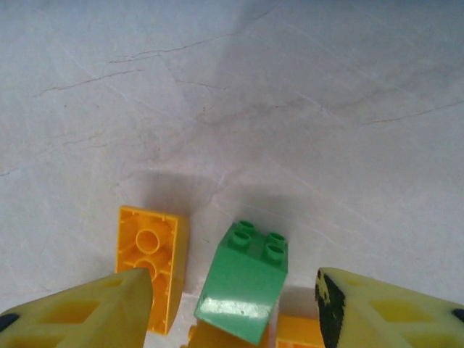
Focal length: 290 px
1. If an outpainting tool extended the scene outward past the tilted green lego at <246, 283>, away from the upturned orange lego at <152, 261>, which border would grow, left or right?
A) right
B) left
A)
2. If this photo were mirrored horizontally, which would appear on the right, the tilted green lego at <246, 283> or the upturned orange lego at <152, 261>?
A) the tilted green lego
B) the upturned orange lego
B)
